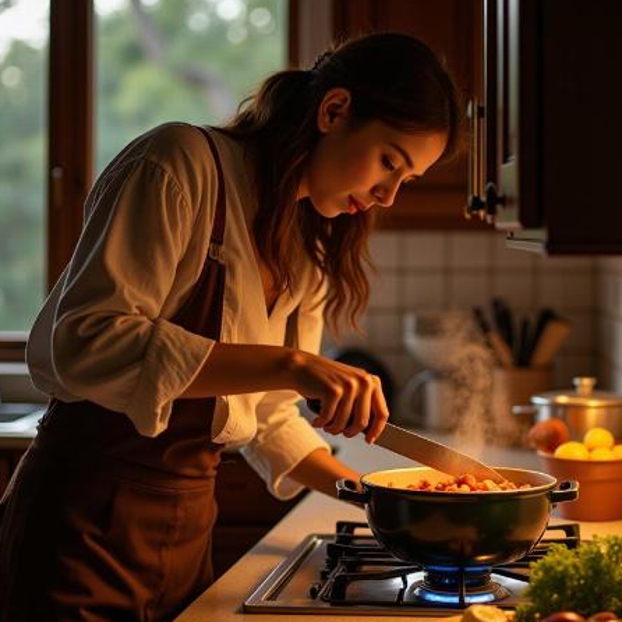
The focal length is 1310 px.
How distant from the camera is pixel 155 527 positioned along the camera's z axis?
5.81 feet

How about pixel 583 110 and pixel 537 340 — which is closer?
pixel 583 110

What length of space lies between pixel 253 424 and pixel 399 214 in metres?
1.66

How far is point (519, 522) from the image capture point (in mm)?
1601

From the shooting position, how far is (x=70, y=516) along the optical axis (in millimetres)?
1708

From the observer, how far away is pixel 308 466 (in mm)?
2076

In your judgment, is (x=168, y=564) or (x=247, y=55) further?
(x=247, y=55)

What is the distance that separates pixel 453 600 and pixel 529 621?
0.24 m

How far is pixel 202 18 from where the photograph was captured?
4.04 metres

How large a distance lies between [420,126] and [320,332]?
0.49 metres

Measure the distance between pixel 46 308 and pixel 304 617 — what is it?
1.81ft

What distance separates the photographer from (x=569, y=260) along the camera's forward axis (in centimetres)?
364

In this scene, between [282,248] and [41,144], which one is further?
[41,144]

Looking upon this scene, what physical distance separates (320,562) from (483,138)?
64 centimetres

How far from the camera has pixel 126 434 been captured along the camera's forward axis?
173 centimetres

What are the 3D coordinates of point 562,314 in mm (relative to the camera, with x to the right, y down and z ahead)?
(717, 10, 3724)

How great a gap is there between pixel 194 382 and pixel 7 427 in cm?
180

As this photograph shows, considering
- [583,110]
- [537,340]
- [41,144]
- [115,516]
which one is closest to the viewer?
[583,110]

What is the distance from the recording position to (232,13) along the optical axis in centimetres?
390

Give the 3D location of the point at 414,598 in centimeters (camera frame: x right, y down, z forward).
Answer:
(13, 37, 166)

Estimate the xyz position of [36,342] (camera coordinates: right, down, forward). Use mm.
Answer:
(-371, 43, 1781)

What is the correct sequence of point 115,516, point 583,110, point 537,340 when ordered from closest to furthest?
point 583,110
point 115,516
point 537,340

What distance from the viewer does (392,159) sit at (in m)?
1.77
